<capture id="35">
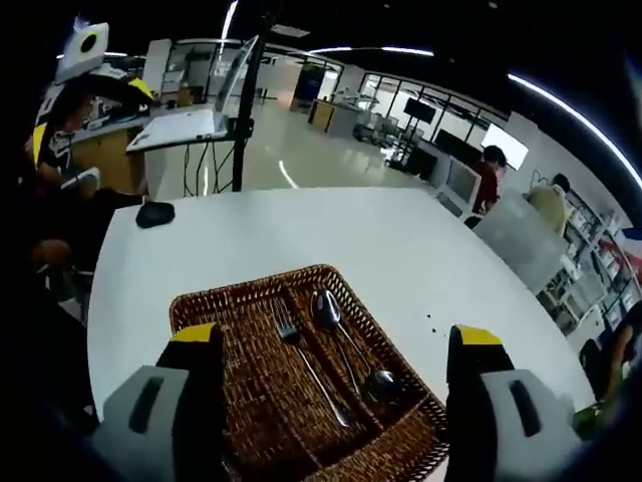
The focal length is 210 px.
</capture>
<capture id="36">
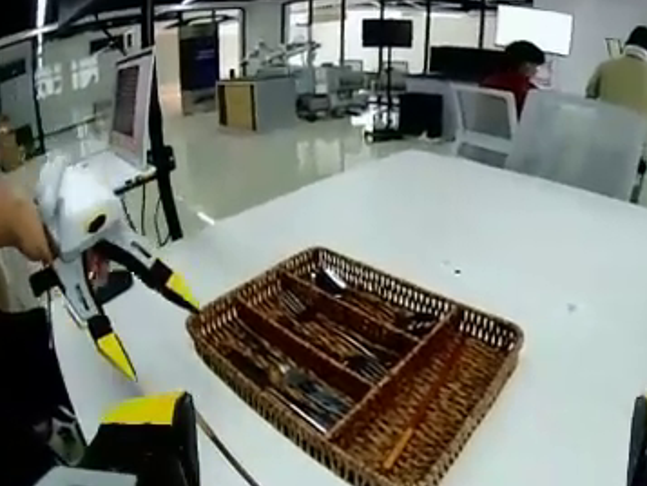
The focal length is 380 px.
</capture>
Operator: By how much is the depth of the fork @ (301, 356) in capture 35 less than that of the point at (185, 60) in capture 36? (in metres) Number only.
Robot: 6.03
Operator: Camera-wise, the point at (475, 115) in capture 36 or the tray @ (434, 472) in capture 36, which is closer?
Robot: tray @ (434, 472) in capture 36
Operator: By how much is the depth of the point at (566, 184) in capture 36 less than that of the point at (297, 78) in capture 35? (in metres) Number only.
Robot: 4.45
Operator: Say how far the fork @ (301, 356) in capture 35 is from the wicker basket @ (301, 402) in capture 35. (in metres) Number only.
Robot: 0.07
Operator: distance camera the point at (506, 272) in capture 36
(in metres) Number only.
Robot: 0.59
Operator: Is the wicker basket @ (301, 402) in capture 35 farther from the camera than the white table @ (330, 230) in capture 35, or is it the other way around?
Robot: white table
